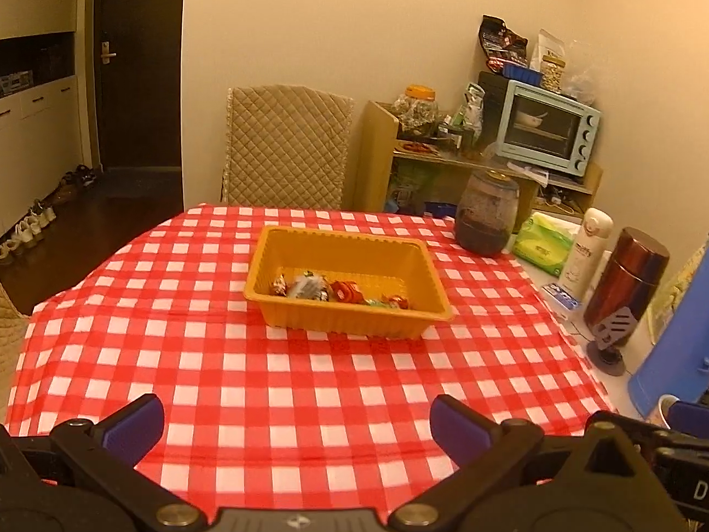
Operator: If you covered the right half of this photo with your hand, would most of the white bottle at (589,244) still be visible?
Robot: No
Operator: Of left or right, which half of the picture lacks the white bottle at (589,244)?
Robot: Left
